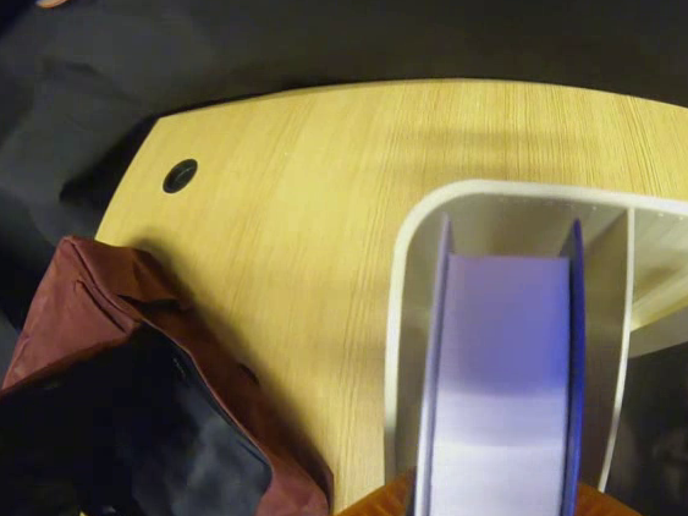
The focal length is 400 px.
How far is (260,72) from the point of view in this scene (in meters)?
0.433

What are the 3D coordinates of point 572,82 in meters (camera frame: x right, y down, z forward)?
(0.230, -0.236, 0.349)

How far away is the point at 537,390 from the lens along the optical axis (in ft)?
0.298

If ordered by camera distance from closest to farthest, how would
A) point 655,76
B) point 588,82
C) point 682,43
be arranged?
1. point 682,43
2. point 655,76
3. point 588,82

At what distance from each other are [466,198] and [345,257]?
21.2cm

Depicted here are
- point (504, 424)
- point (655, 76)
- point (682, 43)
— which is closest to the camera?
point (504, 424)

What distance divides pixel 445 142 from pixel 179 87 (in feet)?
1.190

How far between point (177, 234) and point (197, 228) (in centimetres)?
3.0

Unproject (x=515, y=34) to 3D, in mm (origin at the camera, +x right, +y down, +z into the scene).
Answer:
(134, -247, 293)

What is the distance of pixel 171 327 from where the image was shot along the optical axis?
29.6 cm

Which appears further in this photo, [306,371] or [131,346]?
[306,371]

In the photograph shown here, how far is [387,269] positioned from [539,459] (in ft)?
0.831

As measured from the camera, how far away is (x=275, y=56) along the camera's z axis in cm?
39.4

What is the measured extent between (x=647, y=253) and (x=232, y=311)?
0.335 m

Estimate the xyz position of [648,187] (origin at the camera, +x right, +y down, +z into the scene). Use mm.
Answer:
(277, -89, 288)

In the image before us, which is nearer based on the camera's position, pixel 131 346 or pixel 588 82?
pixel 131 346

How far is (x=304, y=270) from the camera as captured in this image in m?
0.355

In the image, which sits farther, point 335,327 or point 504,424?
point 335,327

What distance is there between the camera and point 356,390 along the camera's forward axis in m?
0.297

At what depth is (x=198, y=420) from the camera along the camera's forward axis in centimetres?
29.9

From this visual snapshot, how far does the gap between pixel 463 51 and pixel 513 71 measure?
0.210ft

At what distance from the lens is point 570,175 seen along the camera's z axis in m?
0.317

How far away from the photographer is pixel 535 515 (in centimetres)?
7.2
